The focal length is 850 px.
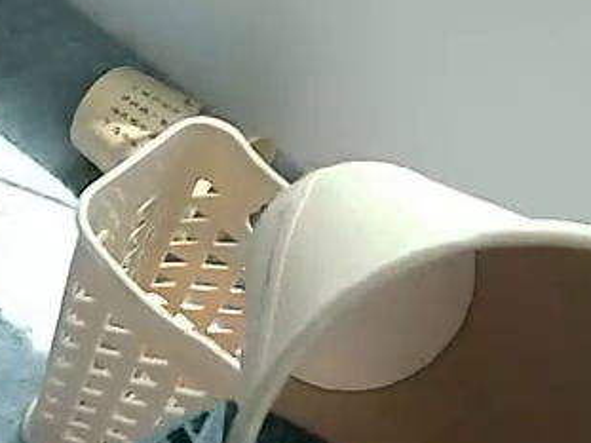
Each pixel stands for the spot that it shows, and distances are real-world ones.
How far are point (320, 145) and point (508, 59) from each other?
0.444 ft

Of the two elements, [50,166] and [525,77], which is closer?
[525,77]

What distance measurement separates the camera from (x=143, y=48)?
540 millimetres

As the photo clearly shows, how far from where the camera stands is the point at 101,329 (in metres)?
0.283

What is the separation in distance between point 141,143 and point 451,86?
0.159 m

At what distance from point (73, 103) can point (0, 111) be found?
0.042 m

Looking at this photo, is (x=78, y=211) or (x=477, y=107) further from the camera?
(x=477, y=107)

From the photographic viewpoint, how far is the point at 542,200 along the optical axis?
1.479 ft

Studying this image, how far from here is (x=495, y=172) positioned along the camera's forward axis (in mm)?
457

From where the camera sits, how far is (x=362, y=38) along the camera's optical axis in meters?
0.451

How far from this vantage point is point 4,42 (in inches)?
19.97

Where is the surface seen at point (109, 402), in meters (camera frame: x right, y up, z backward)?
(-0.068, -0.066, -0.308)

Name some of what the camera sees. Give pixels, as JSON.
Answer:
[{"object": "paper cup", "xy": [523, 432]}]

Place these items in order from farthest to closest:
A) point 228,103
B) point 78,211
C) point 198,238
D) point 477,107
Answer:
point 228,103, point 477,107, point 198,238, point 78,211

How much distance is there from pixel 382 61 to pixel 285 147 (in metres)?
0.098

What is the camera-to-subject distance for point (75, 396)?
0.322m

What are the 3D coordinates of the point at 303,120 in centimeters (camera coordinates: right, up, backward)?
(0.5, 5.9, -50.8)

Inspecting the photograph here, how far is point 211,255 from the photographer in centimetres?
34.6
